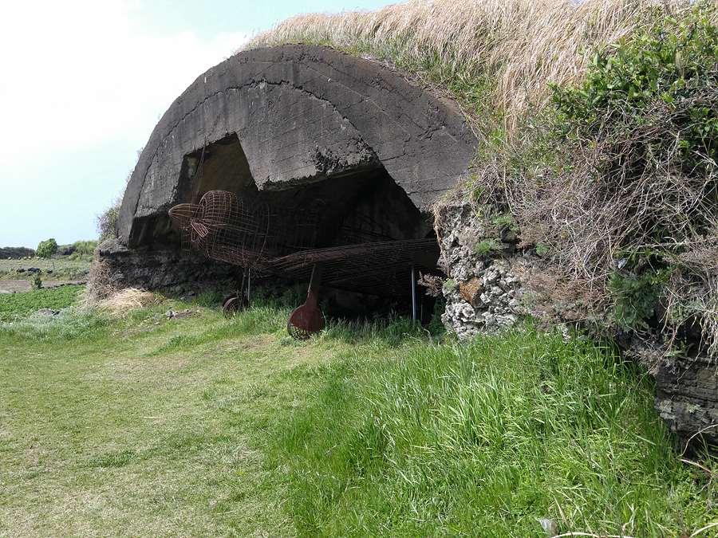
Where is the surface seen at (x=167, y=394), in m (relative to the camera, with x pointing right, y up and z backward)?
(-1.98, -1.30, -6.04)

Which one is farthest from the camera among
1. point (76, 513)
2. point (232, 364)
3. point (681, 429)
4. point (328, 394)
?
point (232, 364)

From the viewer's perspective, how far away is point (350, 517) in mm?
3025

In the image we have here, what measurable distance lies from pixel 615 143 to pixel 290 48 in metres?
5.42

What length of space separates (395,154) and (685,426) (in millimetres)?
3895

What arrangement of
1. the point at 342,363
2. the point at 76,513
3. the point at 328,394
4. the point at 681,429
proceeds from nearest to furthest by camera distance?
the point at 681,429 → the point at 76,513 → the point at 328,394 → the point at 342,363

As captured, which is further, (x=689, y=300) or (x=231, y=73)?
(x=231, y=73)

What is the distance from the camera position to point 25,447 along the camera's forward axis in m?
4.70

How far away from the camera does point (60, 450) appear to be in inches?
183

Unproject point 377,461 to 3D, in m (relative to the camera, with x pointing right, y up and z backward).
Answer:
(0.11, -1.11, -3.37)

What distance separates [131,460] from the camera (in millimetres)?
4375

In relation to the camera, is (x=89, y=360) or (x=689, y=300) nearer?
(x=689, y=300)

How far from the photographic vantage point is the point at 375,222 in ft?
34.3

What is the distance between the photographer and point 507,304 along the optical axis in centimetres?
449

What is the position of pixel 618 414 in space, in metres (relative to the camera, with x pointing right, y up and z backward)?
(1.21, -0.68, -2.73)

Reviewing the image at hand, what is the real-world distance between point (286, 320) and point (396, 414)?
4.56 m

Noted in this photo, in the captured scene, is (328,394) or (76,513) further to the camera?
(328,394)

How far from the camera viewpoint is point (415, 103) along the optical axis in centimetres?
570

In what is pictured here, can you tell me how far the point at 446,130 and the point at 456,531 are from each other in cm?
375

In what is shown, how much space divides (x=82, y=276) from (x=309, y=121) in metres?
18.8

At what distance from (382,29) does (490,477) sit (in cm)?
582

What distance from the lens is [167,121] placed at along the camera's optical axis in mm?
10172

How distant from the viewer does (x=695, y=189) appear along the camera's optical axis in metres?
2.76
